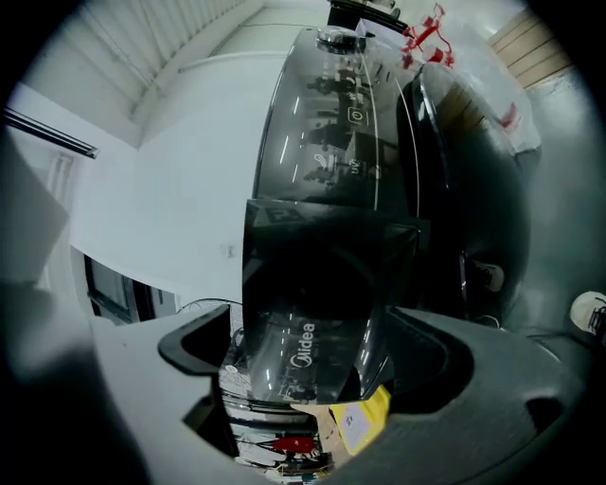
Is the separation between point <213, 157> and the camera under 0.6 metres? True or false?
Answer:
False
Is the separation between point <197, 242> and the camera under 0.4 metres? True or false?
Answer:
False
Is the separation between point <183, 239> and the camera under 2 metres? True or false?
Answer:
True
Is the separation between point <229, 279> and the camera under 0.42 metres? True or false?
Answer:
False
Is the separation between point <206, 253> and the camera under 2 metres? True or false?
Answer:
True
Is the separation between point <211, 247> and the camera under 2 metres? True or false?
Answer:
True
